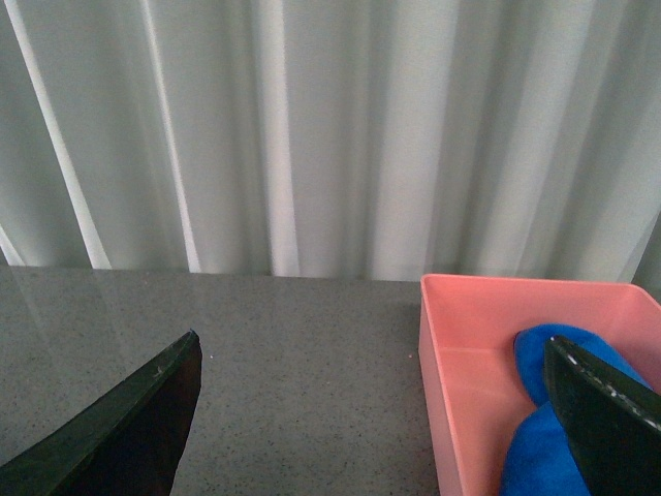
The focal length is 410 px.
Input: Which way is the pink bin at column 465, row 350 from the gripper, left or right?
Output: Right, as far as I can tell.
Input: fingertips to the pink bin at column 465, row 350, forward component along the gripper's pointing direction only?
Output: Roughly 0.304 m.
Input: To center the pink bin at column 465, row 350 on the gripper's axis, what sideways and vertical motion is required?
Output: The gripper should go 0.158 m right and 0.290 m down.
